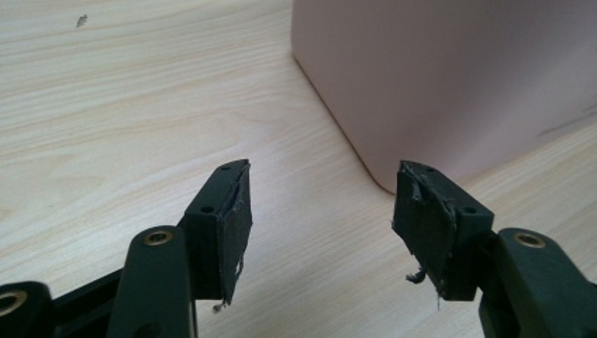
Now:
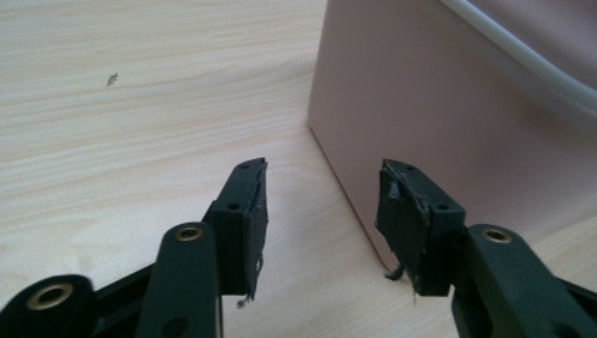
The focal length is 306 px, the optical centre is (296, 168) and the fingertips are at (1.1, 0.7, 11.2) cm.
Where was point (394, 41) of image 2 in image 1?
out of view
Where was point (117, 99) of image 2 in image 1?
[89, 39]
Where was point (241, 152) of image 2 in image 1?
[224, 85]
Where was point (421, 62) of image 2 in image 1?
out of view
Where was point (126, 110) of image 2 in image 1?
[99, 50]
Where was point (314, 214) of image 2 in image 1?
[302, 139]
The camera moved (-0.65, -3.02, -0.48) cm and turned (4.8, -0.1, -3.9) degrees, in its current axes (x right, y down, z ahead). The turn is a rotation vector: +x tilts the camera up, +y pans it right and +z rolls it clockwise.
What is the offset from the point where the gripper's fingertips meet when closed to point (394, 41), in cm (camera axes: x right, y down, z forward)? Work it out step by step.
In image 1: out of view, so can't triangulate
Estimated depth ≈ 11.3 cm
Right of the camera = (x - centre x) * depth / focal length = (394 - 296) * 11.3 / 306 = 3.6 cm
Down from the camera = (y - centre y) * depth / focal length = (41 - 168) * 11.3 / 306 = -4.7 cm
From the fingertips = (right, down, depth) - fingertips = (3.6, -4.7, 11.3) - (1.1, 0.7, 11.2) = (2.5, -5.4, 0.1) cm
Would closing now pinch that exact spot? no
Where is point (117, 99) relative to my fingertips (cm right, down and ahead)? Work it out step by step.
In image 1: (89, 39)
Lens distortion: small
With the camera's turn undone = (89, 39) rotated by (-4.8, 0.1, 3.9) degrees = (105, 55)
Disparity in y = 55 - 99 = -44 px
Pixels from centre = 55 - 168 = -113 px
Depth = (focal length * move down - pixels from centre * move ahead) / disparity = (306 * (-3.02) - (-113) * (-0.48)) / (-44) = (-924.12 - 54.24) / (-44) = -978.36 / (-44) = 22.2 cm
Right of the camera = (x - centre x) * depth / focal length = (117 - 296) * 22.2 / 306 = -13.0 cm
Down from the camera = (y - centre y) * depth / focal length = (99 - 168) * 22.2 / 306 = -5.0 cm
From the fingertips = (right, down, depth) - fingertips = (-13.0, -5.0, 22.2) - (1.1, 0.7, 11.2) = (-14.1, -5.7, 11.0) cm
Would closing now pinch that exact spot? no
